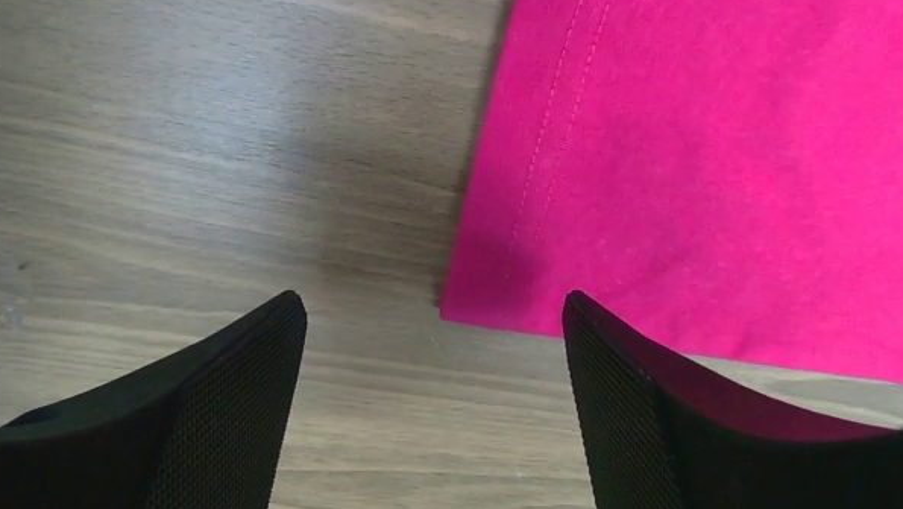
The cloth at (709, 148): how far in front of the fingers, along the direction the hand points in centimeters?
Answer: 3.0 centimetres
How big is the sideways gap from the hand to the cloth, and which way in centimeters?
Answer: 7.1 centimetres right
